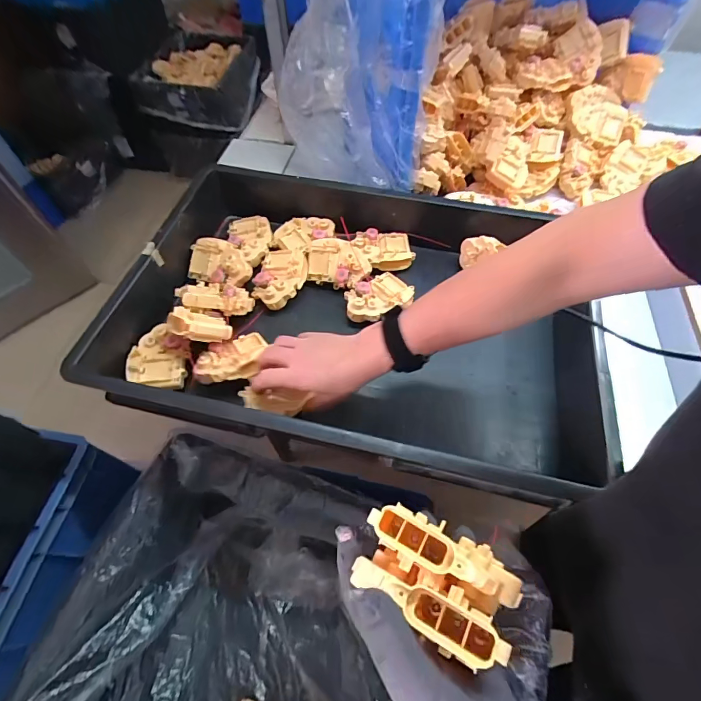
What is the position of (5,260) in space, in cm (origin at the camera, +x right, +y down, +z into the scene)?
(-124.3, -32.4, 139.4)

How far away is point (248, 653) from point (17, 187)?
159.4 cm

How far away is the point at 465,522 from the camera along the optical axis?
583mm

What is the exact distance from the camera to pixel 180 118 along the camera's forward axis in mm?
1861

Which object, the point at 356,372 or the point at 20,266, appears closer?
the point at 356,372

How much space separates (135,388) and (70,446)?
0.248 metres

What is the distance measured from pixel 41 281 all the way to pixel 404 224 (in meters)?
1.569

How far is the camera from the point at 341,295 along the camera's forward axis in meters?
0.607

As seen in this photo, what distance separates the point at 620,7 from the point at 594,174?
294 millimetres

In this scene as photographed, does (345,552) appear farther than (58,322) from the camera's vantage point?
No

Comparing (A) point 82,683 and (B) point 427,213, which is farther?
(B) point 427,213

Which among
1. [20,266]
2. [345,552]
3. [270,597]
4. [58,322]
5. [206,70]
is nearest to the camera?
[345,552]

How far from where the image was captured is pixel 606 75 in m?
0.742

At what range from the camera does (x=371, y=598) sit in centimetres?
22.1

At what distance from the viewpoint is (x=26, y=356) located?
154.8 cm

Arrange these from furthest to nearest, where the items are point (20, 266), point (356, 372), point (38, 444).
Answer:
point (20, 266) > point (38, 444) > point (356, 372)

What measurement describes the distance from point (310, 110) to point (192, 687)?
0.939m

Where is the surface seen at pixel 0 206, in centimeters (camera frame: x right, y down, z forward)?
(-118.8, -49.0, 131.3)

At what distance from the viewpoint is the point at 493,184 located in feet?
2.296

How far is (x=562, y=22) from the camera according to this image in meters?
0.732

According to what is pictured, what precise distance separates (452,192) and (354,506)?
552 millimetres

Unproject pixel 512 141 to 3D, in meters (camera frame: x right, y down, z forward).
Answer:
(0.291, -0.376, 0.696)

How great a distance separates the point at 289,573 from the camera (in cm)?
61.1
